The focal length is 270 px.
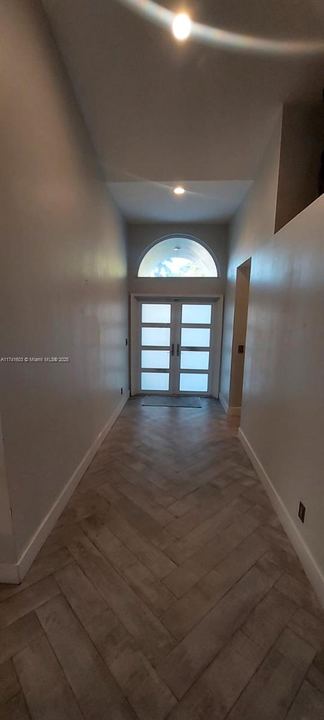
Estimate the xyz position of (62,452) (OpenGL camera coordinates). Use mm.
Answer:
(-748, -698, -2045)

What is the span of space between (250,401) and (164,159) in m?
2.65

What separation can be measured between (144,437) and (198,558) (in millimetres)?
1727

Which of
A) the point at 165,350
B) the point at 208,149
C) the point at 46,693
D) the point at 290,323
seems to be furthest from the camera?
the point at 165,350

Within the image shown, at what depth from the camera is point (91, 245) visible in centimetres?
266

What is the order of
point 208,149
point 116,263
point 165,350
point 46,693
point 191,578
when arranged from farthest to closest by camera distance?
point 165,350 → point 116,263 → point 208,149 → point 191,578 → point 46,693

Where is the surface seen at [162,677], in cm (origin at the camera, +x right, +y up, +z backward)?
(0, -129, -110)

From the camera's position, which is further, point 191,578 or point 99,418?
point 99,418

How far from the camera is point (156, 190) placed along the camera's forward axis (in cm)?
341

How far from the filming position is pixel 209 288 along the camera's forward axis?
4.77m

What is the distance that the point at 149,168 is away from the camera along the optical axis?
293cm

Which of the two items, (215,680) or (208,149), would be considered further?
(208,149)

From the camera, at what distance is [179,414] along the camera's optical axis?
414cm

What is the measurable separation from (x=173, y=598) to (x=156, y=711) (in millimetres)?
424

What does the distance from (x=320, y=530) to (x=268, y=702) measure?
73 centimetres

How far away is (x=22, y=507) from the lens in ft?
4.93

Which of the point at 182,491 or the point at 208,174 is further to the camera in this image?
the point at 208,174

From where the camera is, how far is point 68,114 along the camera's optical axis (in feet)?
6.52

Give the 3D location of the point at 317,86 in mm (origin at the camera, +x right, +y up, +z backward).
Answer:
(1114, 1964, -1951)

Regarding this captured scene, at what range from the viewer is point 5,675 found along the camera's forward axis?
1.11 meters

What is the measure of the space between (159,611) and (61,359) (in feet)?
5.21

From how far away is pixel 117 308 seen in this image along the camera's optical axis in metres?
3.95

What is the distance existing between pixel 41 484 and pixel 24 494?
0.68 ft
